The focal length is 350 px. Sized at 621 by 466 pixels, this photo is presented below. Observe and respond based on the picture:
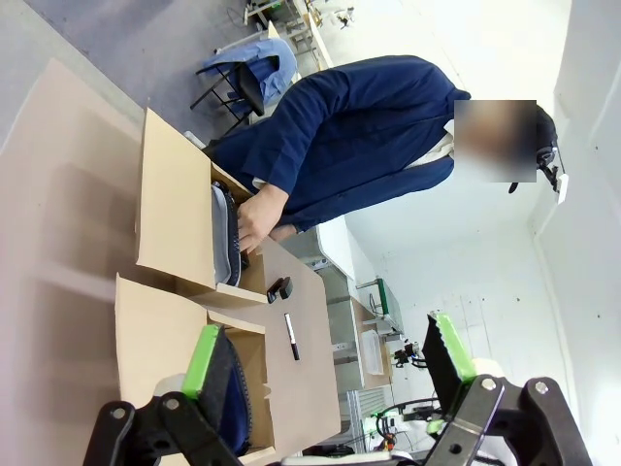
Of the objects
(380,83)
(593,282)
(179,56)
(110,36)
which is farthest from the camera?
(593,282)

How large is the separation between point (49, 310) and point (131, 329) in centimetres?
12.3

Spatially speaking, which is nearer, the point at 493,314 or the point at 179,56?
the point at 179,56

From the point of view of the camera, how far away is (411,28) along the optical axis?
9.423 feet

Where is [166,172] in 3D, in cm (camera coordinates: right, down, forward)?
(-21.2, -9.7, 48.3)

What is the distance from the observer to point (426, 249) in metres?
3.820

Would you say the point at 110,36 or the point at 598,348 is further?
the point at 598,348

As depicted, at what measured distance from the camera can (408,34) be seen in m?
2.920

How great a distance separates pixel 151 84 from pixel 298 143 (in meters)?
1.562

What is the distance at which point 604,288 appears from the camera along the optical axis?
2.245 meters

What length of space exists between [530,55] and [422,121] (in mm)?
2884

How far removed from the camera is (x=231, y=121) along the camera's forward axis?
2616mm

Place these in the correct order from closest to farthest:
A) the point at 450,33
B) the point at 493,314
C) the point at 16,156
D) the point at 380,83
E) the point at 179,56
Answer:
1. the point at 16,156
2. the point at 380,83
3. the point at 179,56
4. the point at 450,33
5. the point at 493,314

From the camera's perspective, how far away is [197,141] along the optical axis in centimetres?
208.6

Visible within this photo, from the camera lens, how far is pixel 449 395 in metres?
0.105

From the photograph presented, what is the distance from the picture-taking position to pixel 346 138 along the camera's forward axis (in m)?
0.815

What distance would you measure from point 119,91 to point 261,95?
3.752ft

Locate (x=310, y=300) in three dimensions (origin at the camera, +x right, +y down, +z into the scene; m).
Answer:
(-0.001, 0.210, 1.173)

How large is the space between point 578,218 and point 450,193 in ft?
4.373

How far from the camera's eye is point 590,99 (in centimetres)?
213.7

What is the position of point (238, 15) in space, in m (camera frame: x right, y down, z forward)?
(-0.790, -2.446, 3.270)

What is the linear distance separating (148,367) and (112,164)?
0.327m

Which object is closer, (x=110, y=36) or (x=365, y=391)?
(x=110, y=36)
